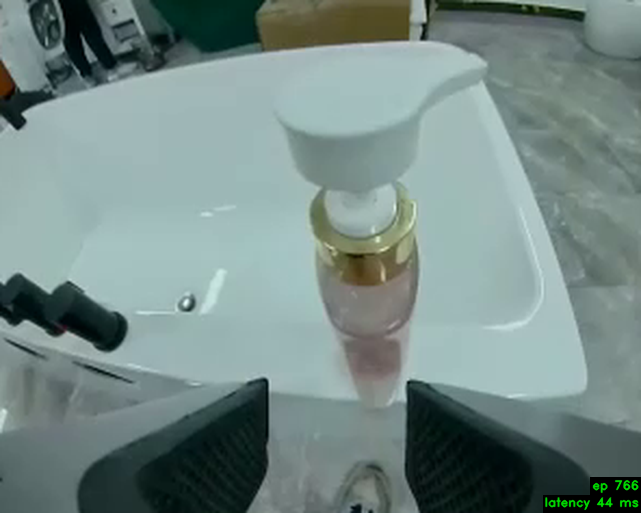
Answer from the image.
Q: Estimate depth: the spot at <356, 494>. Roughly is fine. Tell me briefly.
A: It's about 0.6 metres away.
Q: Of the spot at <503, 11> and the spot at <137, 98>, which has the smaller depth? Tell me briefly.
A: The closer one is the spot at <137, 98>.
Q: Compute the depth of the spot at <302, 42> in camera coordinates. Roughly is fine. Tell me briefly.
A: The camera is 1.4 metres from the spot at <302, 42>.
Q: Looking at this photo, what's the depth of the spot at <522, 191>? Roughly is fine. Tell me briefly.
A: I'd estimate 0.4 metres.
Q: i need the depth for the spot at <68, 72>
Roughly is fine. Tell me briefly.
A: Approximately 2.8 metres.
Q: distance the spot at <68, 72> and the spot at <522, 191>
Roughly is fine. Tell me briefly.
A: roughly 4.3 metres
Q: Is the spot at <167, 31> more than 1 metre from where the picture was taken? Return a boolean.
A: true
